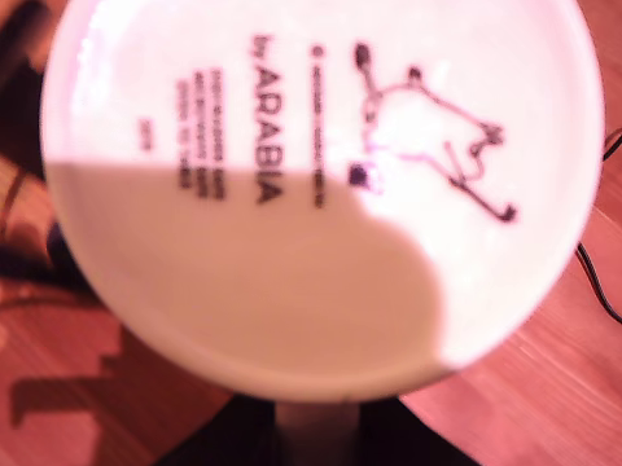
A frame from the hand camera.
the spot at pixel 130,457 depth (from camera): 303 mm
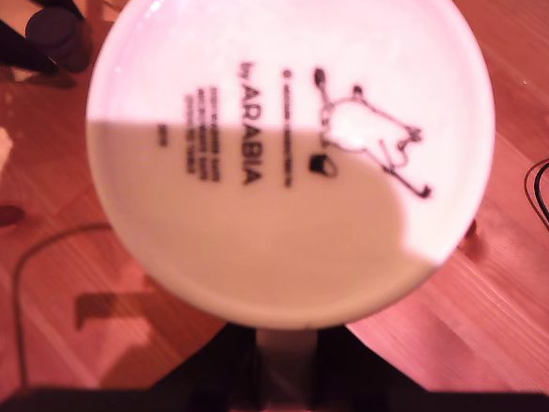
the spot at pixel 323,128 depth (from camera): 77 mm
